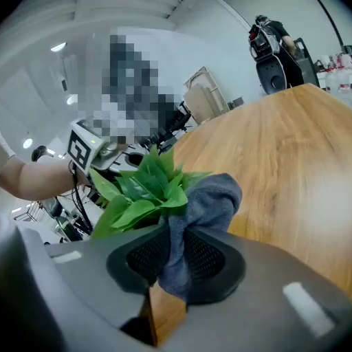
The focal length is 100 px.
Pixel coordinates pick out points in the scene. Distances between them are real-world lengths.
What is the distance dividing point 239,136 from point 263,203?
26.7 cm

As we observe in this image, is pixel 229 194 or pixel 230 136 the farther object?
pixel 230 136

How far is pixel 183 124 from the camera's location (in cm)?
200.5

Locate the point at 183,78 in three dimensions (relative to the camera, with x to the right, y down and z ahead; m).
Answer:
(0.185, -2.702, 2.213)

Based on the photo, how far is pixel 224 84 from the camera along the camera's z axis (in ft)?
5.93

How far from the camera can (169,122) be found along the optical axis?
7.998 ft

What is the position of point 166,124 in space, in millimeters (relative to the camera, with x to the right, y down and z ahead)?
(-247, -1312, 2498)

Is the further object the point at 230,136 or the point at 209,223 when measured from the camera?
the point at 230,136

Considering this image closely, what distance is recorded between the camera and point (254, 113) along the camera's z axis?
34.2cm

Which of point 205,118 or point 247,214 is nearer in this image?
point 247,214

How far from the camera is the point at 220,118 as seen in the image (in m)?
0.60

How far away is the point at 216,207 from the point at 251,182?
0.497 feet

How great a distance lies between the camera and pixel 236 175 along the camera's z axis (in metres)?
0.22

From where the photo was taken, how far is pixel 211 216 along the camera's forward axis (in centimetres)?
8.7

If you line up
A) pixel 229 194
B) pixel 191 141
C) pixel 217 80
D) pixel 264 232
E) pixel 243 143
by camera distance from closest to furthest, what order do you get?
pixel 229 194 < pixel 264 232 < pixel 243 143 < pixel 191 141 < pixel 217 80

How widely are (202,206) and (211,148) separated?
0.36m

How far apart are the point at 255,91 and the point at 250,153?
2705 mm

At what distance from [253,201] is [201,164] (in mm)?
234

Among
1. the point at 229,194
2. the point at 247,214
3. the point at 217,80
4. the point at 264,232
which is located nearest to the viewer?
the point at 229,194

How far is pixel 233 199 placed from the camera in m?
0.09

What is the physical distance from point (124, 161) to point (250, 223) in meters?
0.25

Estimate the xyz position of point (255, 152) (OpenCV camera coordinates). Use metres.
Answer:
(0.203, -0.061, 0.222)

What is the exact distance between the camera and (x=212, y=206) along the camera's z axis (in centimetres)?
8.8
